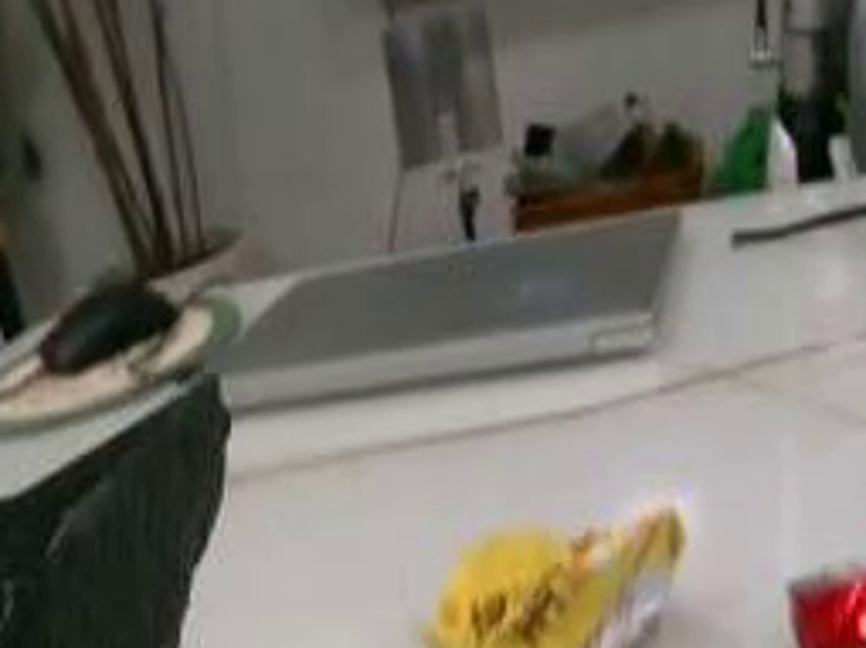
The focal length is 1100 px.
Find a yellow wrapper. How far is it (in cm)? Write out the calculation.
Position in the image: (541, 612)
Edges: (425, 634), (664, 599)
Apparent size = sqrt((664 - 425)**2 + (634 - 599)**2) = 242 px
Physical size ~ 8.8 cm
Depth = focal length * physical size / apparent size = 1100 * 8.8 / 242 = 40.0 cm
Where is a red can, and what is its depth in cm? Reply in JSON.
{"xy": [850, 619], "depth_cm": 34.1}
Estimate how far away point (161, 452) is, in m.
0.103
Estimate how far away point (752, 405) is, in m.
0.557
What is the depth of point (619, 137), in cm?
222.3
